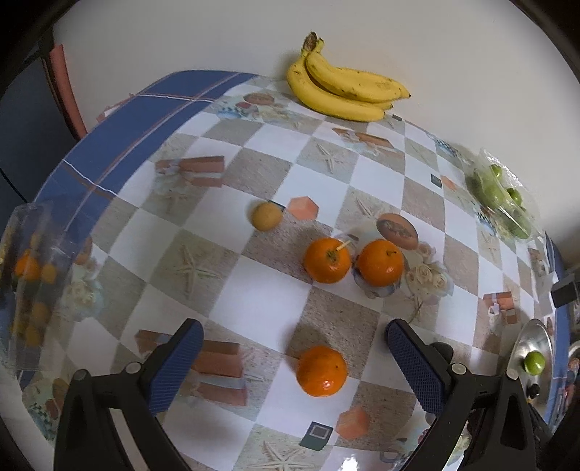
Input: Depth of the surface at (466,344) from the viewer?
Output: 6.9 in.
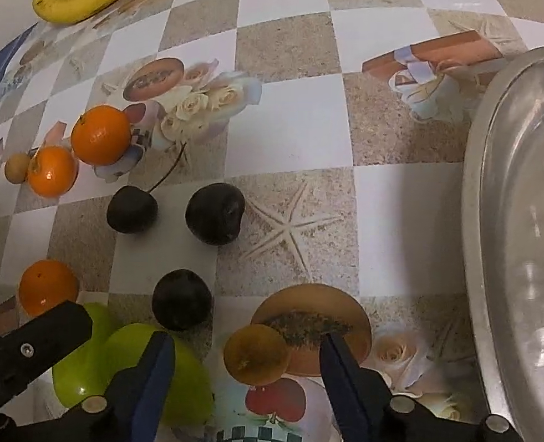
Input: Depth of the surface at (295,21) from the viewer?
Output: 8.0 in.
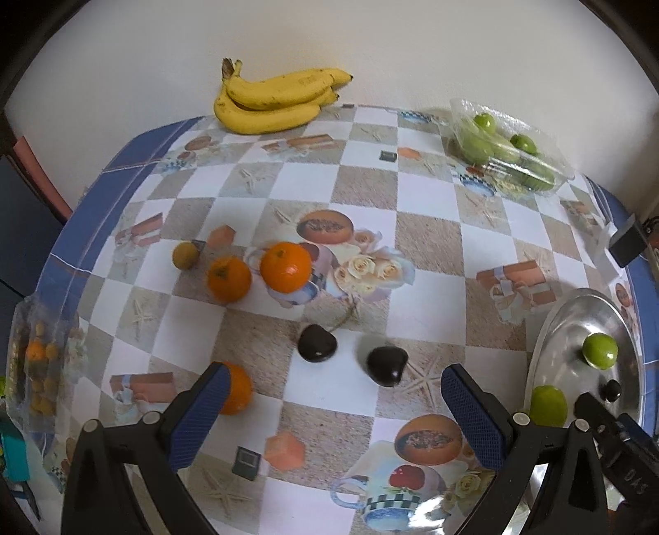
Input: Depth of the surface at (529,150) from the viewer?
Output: 10.2 in.
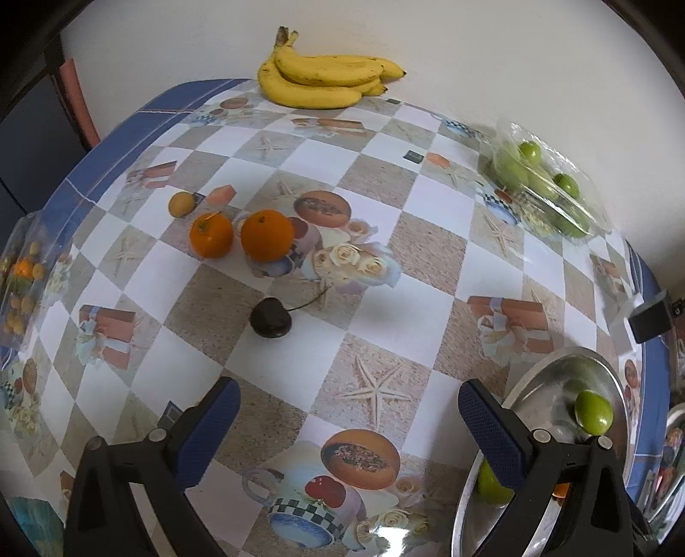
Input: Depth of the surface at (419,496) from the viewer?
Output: 5.5 in.
